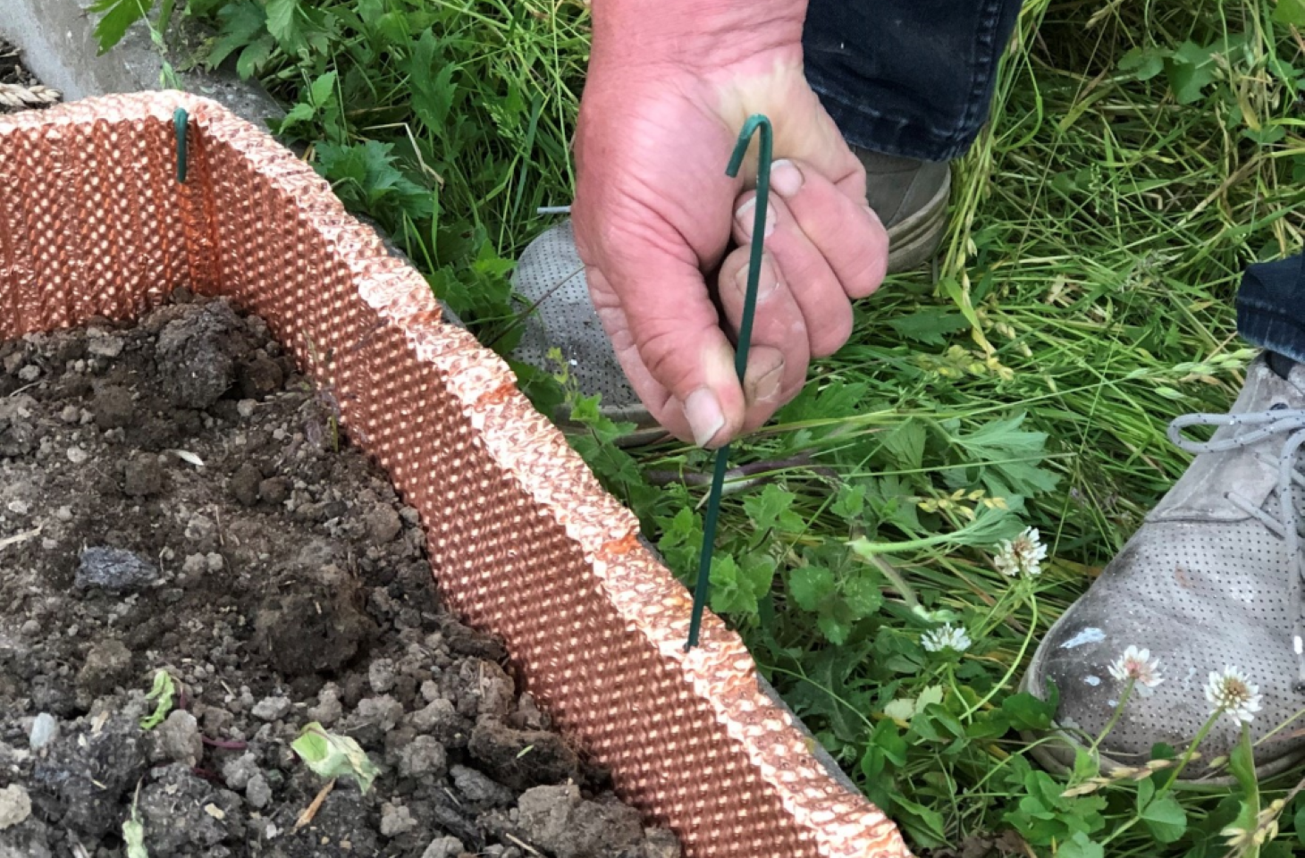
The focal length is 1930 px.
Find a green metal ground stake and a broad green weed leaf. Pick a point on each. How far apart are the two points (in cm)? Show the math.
Green metal ground stake: pixel (739, 352), depth ≈ 57.3 cm
Broad green weed leaf: pixel (334, 755), depth ≈ 59.2 cm
Difference in the image plane ≈ 17.4 cm
Depth difference = 59.2 − 57.3 = 1.9 cm
Total distance = √(difference in the image plane² + depth difference²) = √(17.4² + 1.9²) = 17.5 cm
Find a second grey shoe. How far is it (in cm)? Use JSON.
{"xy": [907, 205], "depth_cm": 92.0}
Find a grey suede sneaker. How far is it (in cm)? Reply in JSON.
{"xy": [572, 327], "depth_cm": 84.5}
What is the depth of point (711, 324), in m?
0.585
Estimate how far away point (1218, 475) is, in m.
0.785
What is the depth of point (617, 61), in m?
0.604
